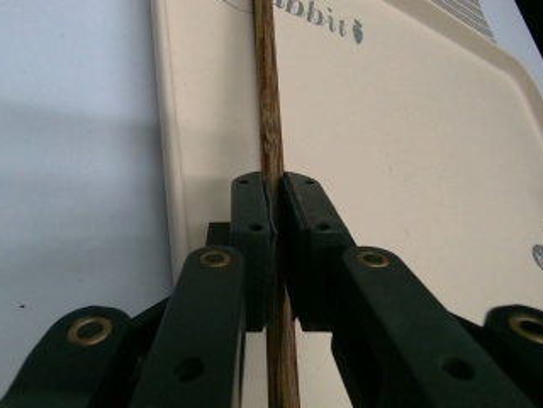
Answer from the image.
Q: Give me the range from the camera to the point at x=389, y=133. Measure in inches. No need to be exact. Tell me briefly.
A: Depth: 8 inches.
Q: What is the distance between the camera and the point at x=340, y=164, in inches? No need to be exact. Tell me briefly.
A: 6 inches or so.
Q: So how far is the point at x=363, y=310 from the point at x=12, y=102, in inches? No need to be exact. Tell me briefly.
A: I get 4 inches.
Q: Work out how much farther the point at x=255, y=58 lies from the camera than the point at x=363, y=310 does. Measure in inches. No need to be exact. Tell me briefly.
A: 3 inches more distance.
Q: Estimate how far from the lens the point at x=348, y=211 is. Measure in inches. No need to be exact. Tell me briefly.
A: Somewhere near 6 inches.
